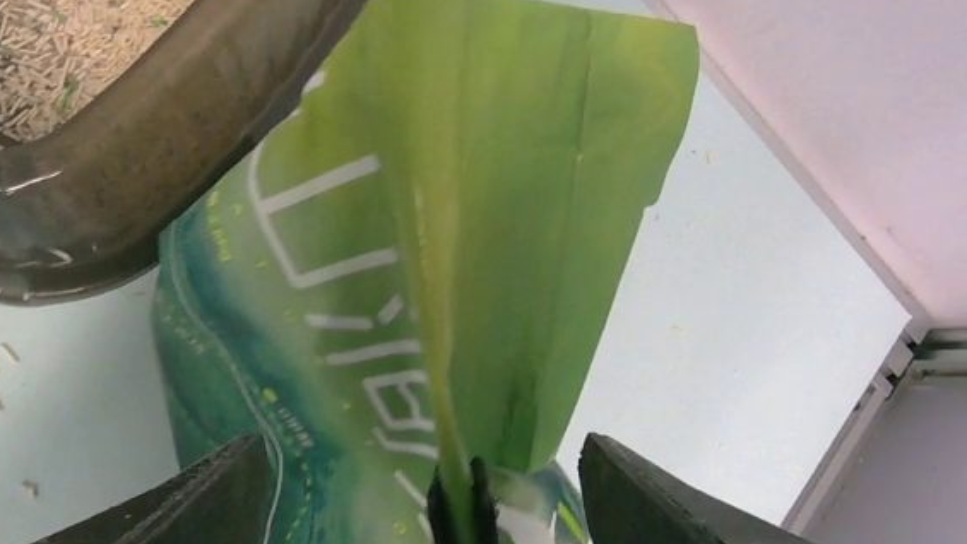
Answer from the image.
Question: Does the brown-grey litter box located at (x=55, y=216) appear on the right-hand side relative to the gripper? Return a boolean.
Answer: False

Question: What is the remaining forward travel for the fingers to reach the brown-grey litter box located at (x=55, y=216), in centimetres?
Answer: 8.5

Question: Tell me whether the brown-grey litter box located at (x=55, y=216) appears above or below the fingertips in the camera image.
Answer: Above

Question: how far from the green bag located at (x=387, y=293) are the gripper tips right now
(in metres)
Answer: 0.035

